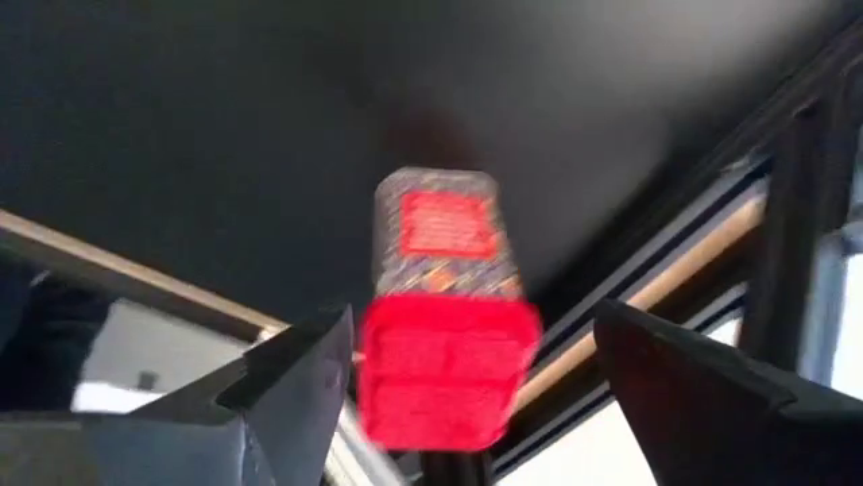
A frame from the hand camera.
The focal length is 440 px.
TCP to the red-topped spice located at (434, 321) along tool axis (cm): 0.9
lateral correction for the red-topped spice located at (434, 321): left
